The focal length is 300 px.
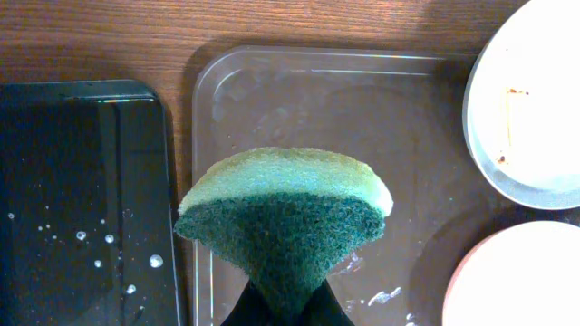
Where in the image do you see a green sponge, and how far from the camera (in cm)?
(285, 218), 7.0 cm

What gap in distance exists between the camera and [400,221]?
0.898 feet

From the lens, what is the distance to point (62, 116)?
0.814 feet

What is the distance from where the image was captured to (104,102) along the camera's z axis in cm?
25.0

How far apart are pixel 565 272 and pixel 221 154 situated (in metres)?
0.352

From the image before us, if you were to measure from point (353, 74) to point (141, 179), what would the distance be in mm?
209

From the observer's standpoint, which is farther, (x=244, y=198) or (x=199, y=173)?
(x=199, y=173)

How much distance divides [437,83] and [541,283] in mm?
223

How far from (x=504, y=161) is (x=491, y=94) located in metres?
0.065

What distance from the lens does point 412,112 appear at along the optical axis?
0.268 meters

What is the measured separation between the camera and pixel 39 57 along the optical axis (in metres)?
0.246

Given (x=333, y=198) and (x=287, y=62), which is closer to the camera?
(x=333, y=198)

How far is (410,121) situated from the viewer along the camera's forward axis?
0.882 feet

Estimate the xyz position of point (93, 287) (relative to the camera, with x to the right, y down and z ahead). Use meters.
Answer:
(-0.175, 0.110, 0.259)

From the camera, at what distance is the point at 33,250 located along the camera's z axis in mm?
253

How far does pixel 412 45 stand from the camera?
0.268 meters

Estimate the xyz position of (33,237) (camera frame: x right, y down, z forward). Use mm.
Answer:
(-223, 64, 252)

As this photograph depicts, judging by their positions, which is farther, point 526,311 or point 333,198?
point 526,311
